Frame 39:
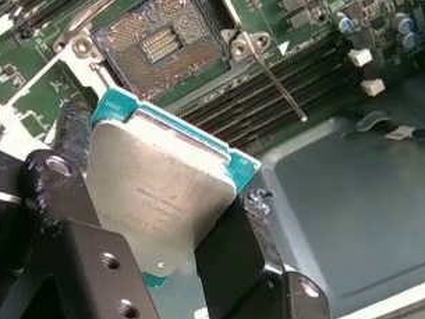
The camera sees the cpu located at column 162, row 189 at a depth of 14.1 centimetres.
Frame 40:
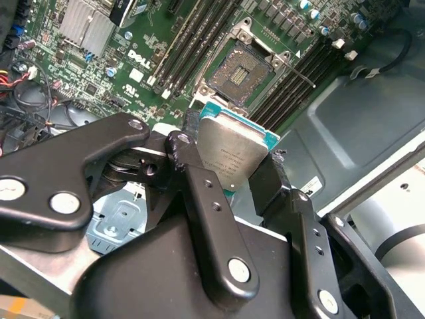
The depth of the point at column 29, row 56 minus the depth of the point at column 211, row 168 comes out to 13.5 centimetres.
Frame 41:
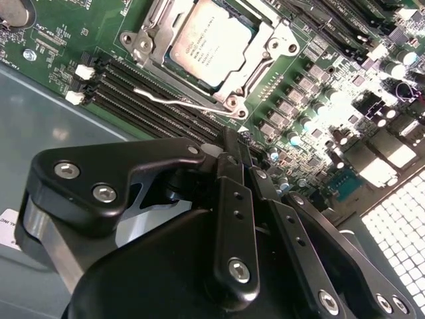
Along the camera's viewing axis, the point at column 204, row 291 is 6.2 centimetres out.
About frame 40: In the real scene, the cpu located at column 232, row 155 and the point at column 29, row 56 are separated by 27.8 centimetres, point to point.
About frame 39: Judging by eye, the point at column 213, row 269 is 14.3 centimetres from the camera.
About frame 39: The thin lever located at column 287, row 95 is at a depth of 33.2 centimetres.
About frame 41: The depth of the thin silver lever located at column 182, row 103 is 17.1 centimetres.
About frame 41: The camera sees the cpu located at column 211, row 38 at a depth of 16.4 centimetres.
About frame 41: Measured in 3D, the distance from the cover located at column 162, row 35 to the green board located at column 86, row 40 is 5.3 centimetres.
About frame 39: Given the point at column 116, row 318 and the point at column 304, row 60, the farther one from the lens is the point at column 304, row 60.
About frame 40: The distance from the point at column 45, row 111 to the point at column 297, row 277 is 33.4 centimetres.
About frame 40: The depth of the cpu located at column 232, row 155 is 14.5 centimetres.
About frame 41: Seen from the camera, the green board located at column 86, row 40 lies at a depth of 17.3 centimetres.
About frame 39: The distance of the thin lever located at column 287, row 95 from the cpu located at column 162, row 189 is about 20.4 centimetres.
